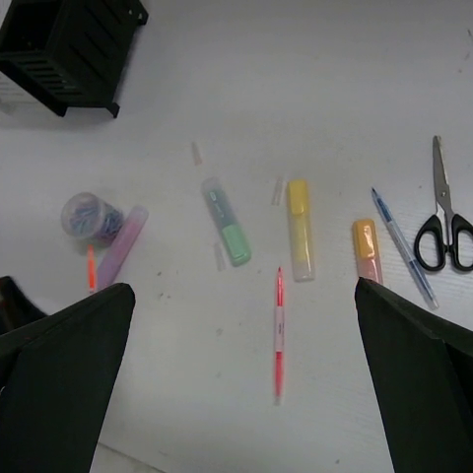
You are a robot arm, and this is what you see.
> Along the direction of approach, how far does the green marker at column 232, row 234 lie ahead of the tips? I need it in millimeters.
Close to 218mm.
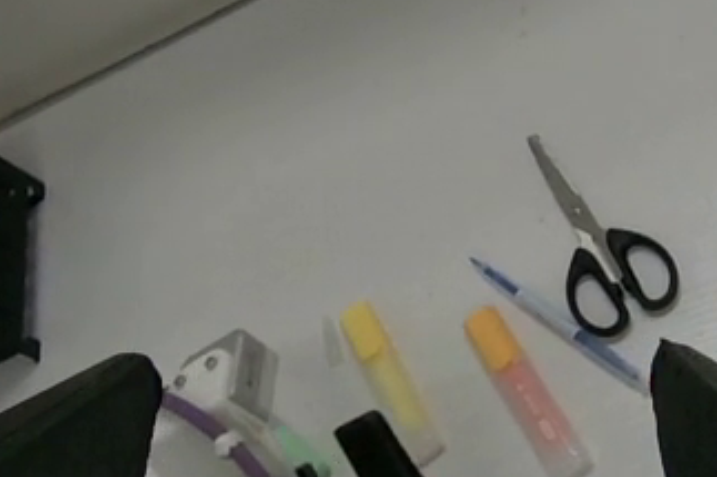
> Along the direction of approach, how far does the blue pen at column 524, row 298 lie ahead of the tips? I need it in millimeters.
Close to 243mm.
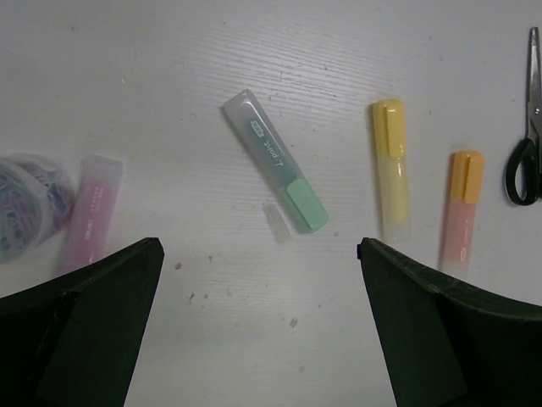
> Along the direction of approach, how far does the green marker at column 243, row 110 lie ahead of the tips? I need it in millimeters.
Close to 119mm.
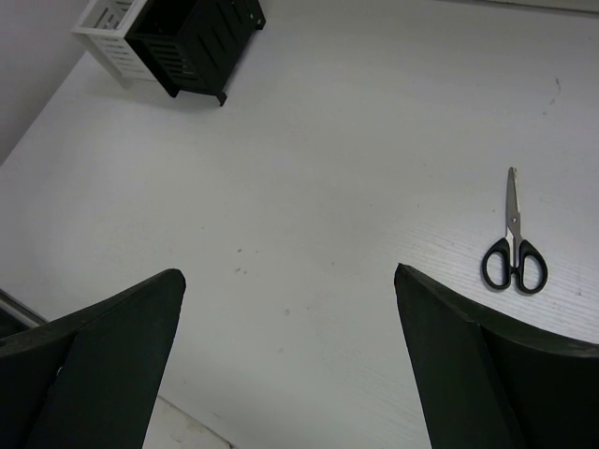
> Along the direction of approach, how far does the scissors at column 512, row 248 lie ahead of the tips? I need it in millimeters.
Close to 167mm.
